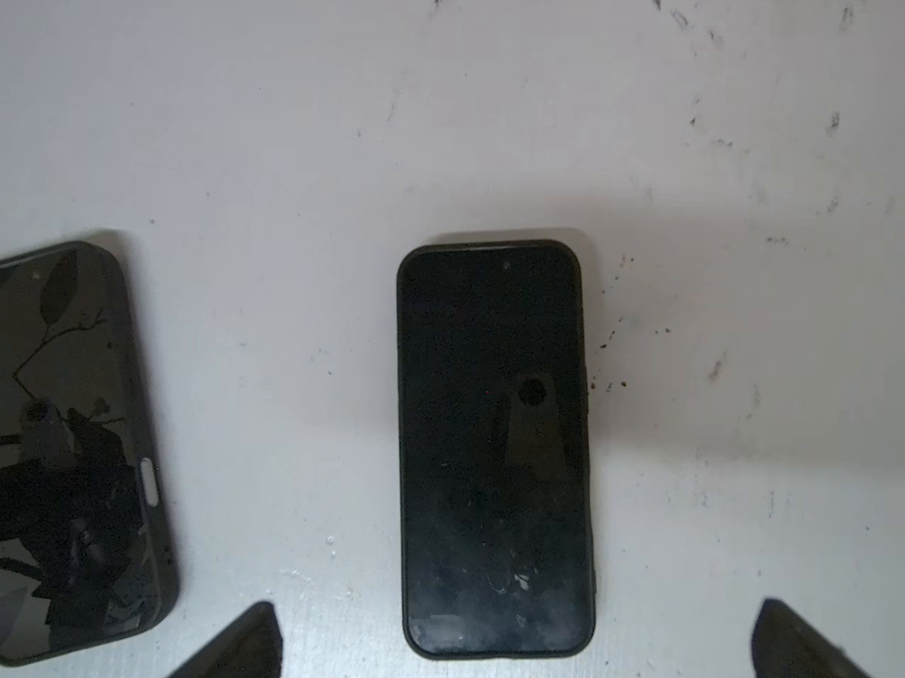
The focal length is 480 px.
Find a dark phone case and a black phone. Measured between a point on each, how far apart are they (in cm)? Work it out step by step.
Dark phone case: at (114, 280), depth ≈ 19.8 cm
Black phone: at (53, 445), depth ≈ 19.0 cm
Difference in the image plane ≈ 6.6 cm
Depth difference = 19.8 − 19.0 = 0.8 cm
Total distance = √(difference in the image plane² + depth difference²) = √(6.6² + 0.8²) = 6.6 cm
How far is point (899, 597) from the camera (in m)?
0.185
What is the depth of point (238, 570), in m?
0.193
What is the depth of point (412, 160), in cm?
20.6
